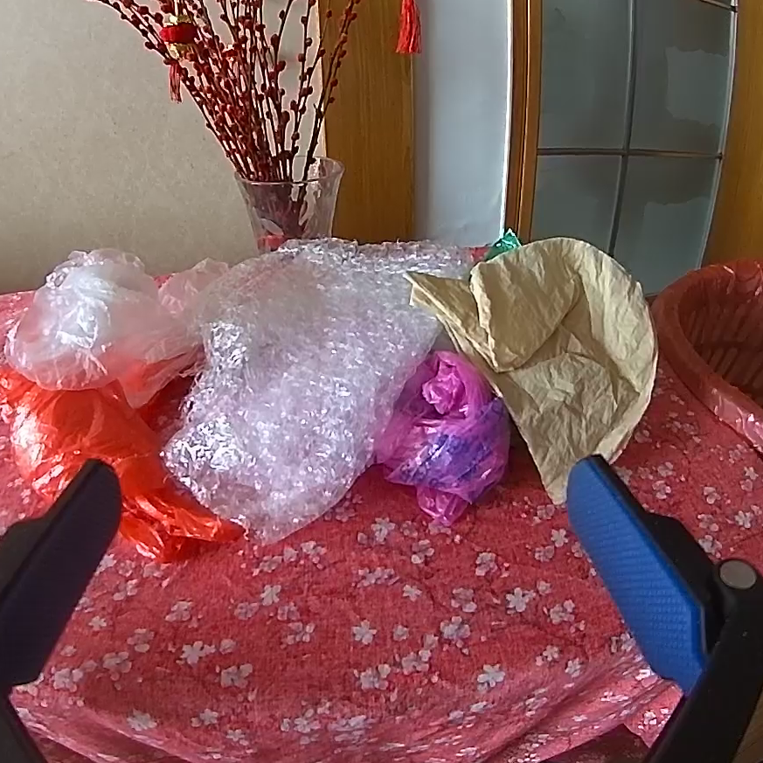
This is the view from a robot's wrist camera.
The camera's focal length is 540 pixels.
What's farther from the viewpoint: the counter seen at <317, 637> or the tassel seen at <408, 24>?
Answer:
I'd go with the tassel.
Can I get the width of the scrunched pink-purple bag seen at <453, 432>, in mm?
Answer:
61mm, roughly.
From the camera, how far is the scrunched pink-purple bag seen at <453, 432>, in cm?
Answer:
I'd say 23.3cm.
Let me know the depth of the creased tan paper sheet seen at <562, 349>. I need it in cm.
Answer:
I'd estimate 26.3cm.
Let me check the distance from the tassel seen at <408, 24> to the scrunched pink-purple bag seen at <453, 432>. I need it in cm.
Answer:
It's about 39.4cm.
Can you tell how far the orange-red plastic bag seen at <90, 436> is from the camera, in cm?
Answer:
Roughly 24.1cm.
